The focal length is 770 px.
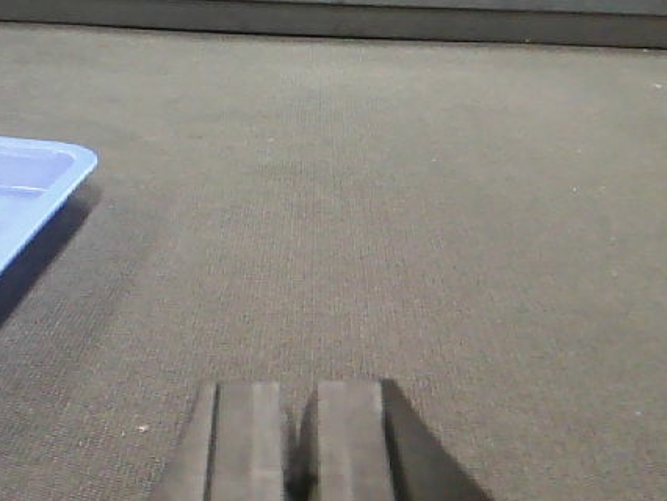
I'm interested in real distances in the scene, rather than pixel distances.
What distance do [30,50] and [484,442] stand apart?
0.726 meters

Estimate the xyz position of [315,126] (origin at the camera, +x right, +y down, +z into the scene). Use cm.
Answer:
(-1.6, -10.9, 67.2)

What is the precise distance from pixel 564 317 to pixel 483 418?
0.334 feet

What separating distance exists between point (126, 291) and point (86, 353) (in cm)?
5.8

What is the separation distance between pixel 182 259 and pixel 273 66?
1.530 feet

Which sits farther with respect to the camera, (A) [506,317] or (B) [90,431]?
(A) [506,317]

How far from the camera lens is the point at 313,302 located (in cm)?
40.4

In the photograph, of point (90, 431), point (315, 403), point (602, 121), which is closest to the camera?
point (315, 403)

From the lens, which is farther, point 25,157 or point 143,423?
point 25,157

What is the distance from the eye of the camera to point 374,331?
38.5 cm

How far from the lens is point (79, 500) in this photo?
275 millimetres

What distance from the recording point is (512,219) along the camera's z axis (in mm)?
512

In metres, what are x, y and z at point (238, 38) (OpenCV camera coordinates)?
(-0.119, -0.267, 0.962)

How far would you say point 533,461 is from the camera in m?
0.311

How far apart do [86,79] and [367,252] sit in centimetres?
44.3

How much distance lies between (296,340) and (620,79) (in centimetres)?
61.2

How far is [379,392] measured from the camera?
10.9 cm

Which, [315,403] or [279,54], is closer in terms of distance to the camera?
[315,403]

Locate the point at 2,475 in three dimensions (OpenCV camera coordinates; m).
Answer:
(-0.120, 0.081, 0.279)

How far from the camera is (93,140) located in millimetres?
605

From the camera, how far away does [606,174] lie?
1.948 ft

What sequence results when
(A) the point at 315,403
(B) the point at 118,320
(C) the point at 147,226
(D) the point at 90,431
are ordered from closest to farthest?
1. (A) the point at 315,403
2. (D) the point at 90,431
3. (B) the point at 118,320
4. (C) the point at 147,226

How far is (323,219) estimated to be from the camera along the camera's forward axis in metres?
0.497
